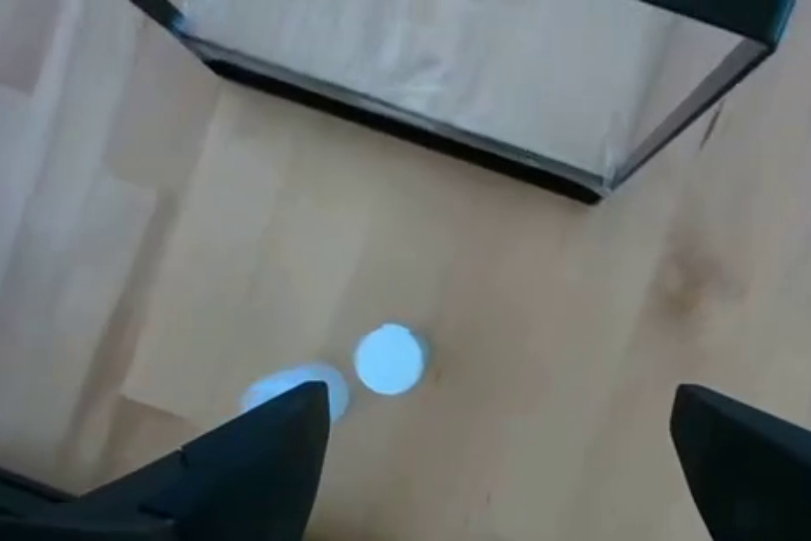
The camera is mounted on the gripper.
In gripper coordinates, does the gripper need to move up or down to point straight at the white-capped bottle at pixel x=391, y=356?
Shift down.
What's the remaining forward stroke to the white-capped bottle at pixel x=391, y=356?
10.8 centimetres from the fingertips.
